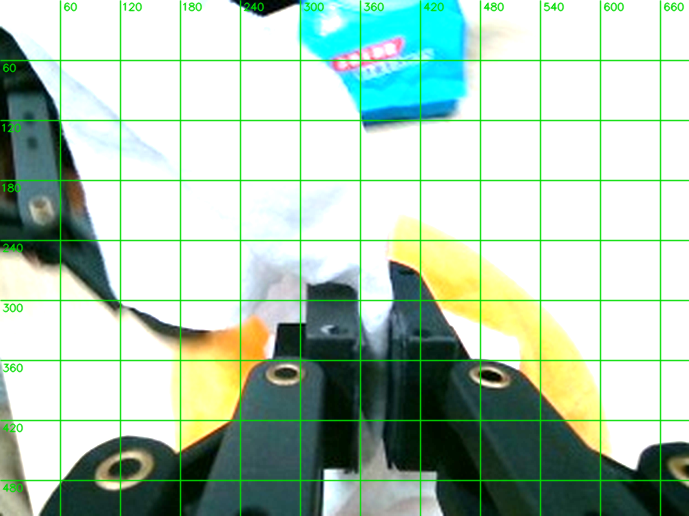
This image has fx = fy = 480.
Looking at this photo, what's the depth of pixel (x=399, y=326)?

approx. 7.9 centimetres

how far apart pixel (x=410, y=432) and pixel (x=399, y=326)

approx. 1.7 centimetres

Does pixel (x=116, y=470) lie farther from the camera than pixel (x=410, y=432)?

no

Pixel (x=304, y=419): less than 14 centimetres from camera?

yes

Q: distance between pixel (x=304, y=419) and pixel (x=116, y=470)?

approx. 2.2 centimetres

